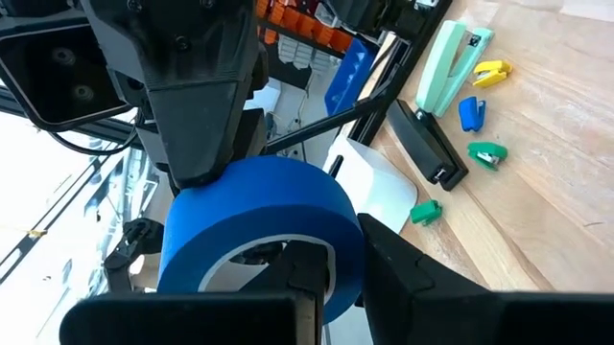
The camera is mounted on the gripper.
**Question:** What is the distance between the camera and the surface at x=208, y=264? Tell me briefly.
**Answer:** It's about 7.8cm away.

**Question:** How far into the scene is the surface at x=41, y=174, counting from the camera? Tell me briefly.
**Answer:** I'd estimate 324.4cm.

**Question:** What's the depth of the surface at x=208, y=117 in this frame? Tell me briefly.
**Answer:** Approximately 9.7cm.

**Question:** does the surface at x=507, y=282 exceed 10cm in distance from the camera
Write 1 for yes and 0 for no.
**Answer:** 1

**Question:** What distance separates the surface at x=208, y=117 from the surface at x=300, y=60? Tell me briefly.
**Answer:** It's about 264.3cm.

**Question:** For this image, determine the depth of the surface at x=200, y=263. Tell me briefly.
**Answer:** It's roughly 7.8cm from the lens.

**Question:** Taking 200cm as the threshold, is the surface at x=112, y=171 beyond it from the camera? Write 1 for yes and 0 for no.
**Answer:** 1

